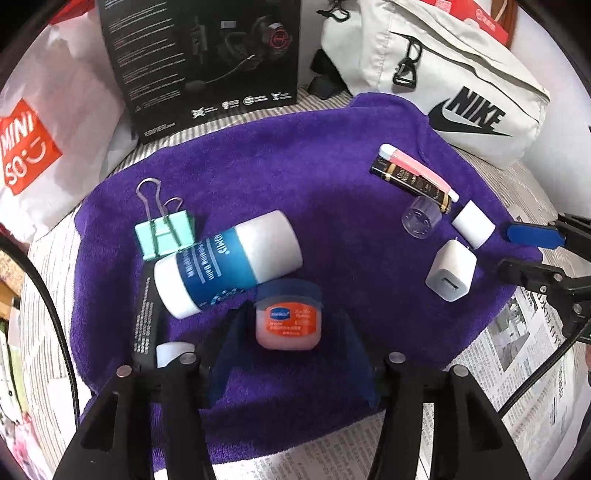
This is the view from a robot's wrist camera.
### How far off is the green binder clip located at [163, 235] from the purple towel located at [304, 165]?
Approx. 12.6 cm

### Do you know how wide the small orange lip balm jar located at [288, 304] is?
Approx. 3.3 cm

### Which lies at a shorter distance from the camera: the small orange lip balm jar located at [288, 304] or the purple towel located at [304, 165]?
The small orange lip balm jar

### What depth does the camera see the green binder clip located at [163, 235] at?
Approx. 13.6 cm

